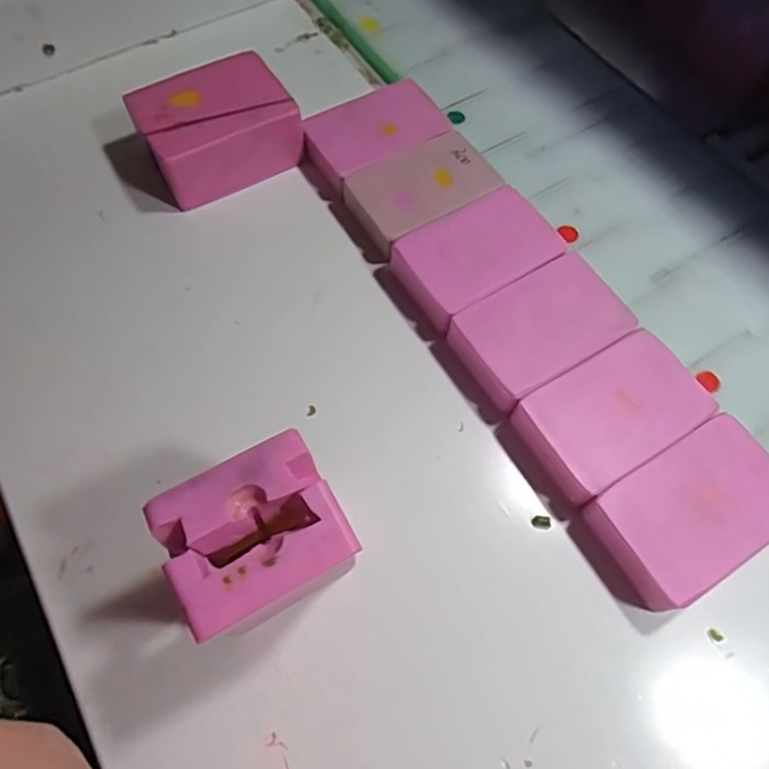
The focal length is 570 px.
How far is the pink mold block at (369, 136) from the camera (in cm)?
29.3
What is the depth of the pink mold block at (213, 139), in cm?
28.6
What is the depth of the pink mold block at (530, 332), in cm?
24.9
